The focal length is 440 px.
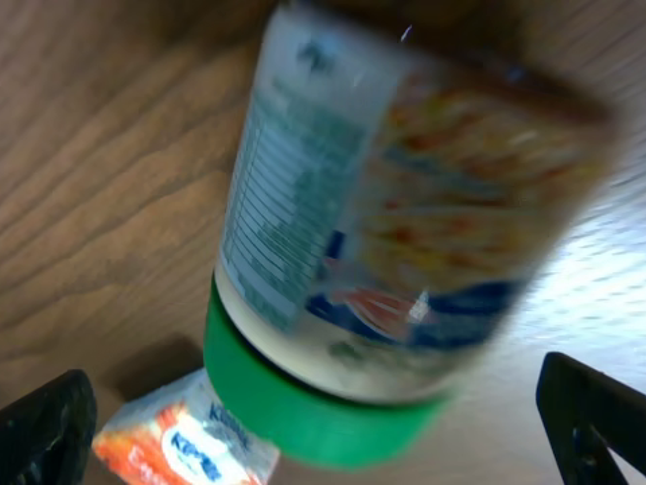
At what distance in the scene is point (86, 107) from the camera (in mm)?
146

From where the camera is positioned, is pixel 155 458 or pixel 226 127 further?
pixel 155 458

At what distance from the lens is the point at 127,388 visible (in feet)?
0.70

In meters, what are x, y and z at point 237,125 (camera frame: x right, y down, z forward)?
(-0.026, -0.036, 0.134)

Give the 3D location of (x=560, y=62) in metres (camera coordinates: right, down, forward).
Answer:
(0.056, -0.042, 0.104)

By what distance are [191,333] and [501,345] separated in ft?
0.39

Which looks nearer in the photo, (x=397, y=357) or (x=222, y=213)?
(x=397, y=357)

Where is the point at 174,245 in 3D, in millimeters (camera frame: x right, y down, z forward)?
(-56, 1, 163)

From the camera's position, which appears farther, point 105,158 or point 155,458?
point 155,458

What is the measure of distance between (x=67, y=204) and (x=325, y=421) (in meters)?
0.14

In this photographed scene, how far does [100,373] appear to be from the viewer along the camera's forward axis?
21.6 cm

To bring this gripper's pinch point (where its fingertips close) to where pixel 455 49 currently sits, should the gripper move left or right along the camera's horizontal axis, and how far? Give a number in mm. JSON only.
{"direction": "right", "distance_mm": 36}

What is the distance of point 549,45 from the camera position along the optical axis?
103 millimetres

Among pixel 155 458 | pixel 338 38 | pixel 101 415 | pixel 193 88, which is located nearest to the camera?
pixel 338 38

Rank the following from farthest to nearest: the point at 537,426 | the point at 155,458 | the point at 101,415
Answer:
1. the point at 101,415
2. the point at 155,458
3. the point at 537,426

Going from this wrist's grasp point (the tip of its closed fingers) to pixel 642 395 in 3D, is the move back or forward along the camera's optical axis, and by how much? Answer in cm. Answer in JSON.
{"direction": "back", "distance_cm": 2.1}

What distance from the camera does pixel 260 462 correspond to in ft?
0.60

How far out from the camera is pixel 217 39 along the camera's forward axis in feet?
0.41

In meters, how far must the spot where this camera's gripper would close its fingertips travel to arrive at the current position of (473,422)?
0.09

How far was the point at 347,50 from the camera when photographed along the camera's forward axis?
7.0 cm

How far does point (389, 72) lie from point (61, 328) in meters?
0.21

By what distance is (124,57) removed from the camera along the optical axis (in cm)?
13.4

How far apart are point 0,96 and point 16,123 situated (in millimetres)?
10

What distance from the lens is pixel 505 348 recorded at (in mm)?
143

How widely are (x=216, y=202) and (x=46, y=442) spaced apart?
0.09 metres

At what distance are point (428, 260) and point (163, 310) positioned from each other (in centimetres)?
13.6

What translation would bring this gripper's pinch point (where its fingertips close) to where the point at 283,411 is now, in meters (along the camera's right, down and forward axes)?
(-0.005, 0.001, -0.003)
